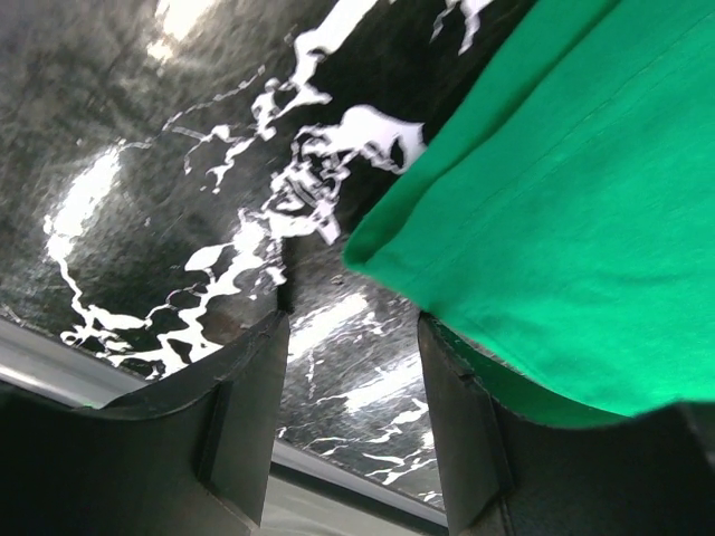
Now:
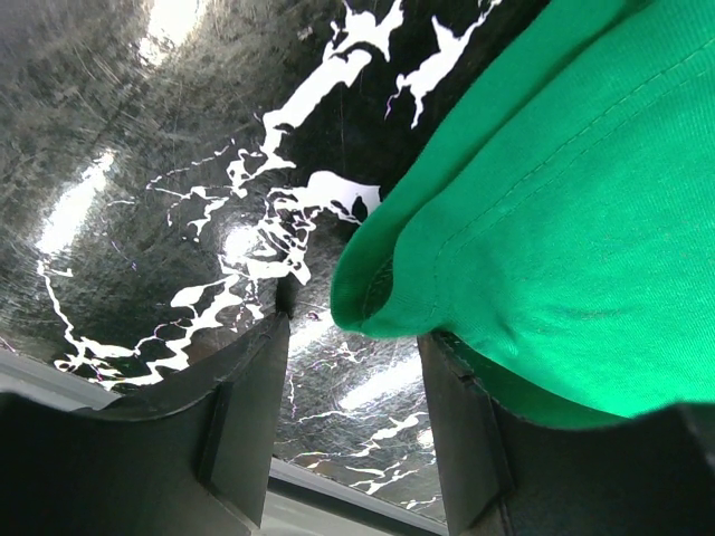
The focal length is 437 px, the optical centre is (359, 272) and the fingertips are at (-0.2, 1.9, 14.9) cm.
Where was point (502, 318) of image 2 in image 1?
[546, 289]
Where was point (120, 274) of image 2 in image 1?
[132, 231]
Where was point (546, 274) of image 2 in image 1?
[599, 234]
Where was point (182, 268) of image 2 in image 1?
[199, 225]
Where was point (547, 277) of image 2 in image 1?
[600, 238]
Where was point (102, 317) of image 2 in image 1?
[112, 282]
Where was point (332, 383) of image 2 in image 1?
[354, 359]
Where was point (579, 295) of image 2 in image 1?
[632, 259]
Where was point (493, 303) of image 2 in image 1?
[538, 271]
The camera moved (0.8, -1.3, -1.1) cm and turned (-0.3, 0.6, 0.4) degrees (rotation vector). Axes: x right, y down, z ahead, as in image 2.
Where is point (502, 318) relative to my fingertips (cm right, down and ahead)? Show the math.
Match in image 1: (546, 289)
Lens distortion: small
With the camera's turn undone = (546, 289) rotated by (0.3, -0.6, -0.4) degrees = (541, 285)
Disparity in x = 541 - 502 = 39 px
Pixels from centre = 541 - 359 = 182 px
Depth = (focal length × move right - pixels from centre × move ahead) / disparity = (437 × 0.8 - 182 × (-1.1)) / 39 = (349.6 - (-200.2)) / 39 = 549.8 / 39 = 14.1 cm
Right of the camera = (x - centre x) × depth / focal length = (502 - 359) × 14.1 / 437 = 4.6 cm
Down from the camera = (y - centre y) × depth / focal length = (318 - 272) × 14.1 / 437 = 1.5 cm
From the fingertips = (right, down, depth) - fingertips = (4.6, 1.5, 14.1) - (-0.2, 1.9, 14.9) = (4.8, -0.4, -0.8) cm
Between the fingers? maybe
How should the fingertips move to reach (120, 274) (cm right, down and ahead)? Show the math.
Match in image 1: (132, 231)
Lens distortion: small
With the camera's turn undone = (132, 231) rotated by (0.3, -0.6, -0.4) degrees = (126, 230)
Disparity in y = 230 - 274 = -44 px
Pixels from centre = 230 - 272 = -42 px
Depth = (focal length × move down - pixels from centre × move ahead) / disparity = (437 × (-1.3) - (-42) × (-1.1)) / (-44) = (-568.1 - 46.2) / (-44) = -614.3 / (-44) = 14.0 cm
Right of the camera = (x - centre x) × depth / focal length = (120 - 359) × 14.0 / 437 = -7.7 cm
Down from the camera = (y - centre y) × depth / focal length = (274 - 272) × 14.0 / 437 = 0.1 cm
From the fingertips = (right, down, depth) - fingertips = (-7.7, 0.1, 14.0) - (-0.2, 1.9, 14.9) = (-7.5, -1.8, -0.9) cm
Between the fingers? no
